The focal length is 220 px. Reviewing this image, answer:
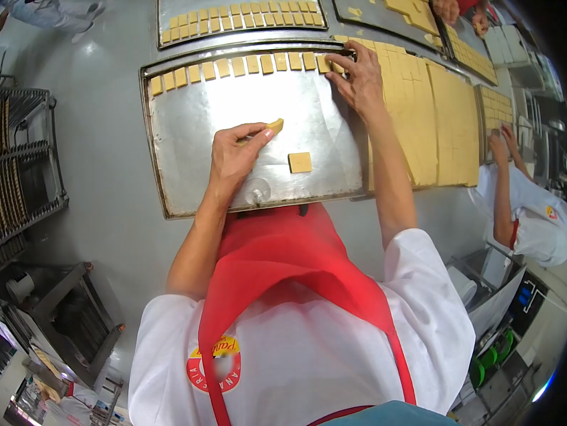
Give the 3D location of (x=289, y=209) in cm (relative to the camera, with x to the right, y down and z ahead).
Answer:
(1.5, -0.8, 58.5)

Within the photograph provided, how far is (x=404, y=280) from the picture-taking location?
0.27 metres

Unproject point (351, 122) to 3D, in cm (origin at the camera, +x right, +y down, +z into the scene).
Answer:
(15.2, -19.5, 42.9)

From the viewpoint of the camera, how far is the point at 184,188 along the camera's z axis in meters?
0.40

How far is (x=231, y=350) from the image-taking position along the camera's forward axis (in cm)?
18.4

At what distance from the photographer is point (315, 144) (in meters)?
0.42

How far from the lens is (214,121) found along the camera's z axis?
36.8cm

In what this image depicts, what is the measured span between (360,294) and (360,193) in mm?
282

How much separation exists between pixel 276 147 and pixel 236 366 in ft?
1.20

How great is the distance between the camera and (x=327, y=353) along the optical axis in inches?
6.79

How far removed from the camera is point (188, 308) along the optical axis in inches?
10.65

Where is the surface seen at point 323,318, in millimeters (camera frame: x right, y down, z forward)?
(46, 113, 216)

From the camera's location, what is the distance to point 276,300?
246 mm

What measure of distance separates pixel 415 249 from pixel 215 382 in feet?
1.03

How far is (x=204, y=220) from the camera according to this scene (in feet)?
1.06
